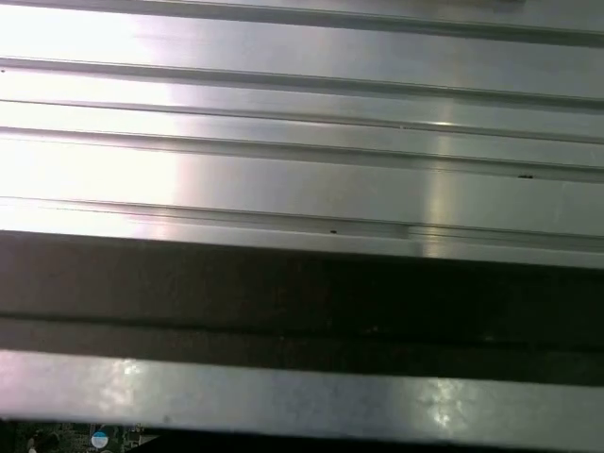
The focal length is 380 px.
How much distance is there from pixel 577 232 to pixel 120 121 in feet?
0.902

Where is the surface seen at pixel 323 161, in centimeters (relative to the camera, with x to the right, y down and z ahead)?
(1.3, -4.0, 21.9)

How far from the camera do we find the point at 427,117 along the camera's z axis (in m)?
0.214

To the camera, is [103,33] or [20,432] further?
[103,33]

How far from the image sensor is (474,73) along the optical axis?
0.702ft

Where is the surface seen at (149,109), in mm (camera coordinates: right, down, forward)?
(-87, -69, 214)

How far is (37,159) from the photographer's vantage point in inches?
8.44

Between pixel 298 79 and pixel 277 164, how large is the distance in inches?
1.96

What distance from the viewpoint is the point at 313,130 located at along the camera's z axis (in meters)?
0.214

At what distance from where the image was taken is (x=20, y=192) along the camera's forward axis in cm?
21.4

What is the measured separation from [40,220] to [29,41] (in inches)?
4.07

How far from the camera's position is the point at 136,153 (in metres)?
0.218

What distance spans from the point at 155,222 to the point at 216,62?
9.9 cm

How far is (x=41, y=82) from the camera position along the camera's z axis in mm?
214

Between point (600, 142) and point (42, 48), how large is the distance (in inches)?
12.88

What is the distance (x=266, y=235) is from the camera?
21.7 centimetres

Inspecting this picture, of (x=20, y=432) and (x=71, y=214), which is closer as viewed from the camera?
(x=20, y=432)

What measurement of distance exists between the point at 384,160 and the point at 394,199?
23 mm

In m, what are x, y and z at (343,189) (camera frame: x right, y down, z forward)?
(0.025, -0.024, 0.219)

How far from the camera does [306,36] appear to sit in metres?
0.215
